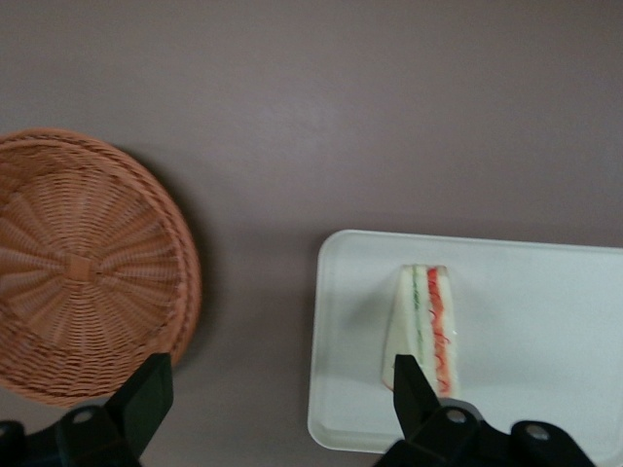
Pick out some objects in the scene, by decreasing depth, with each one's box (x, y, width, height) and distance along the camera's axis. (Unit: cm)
- white tray: [308, 231, 315, 235], 42.3 cm
- brown wicker basket: [0, 128, 201, 279], 41.8 cm
- sandwich: [382, 265, 76, 132], 37.4 cm

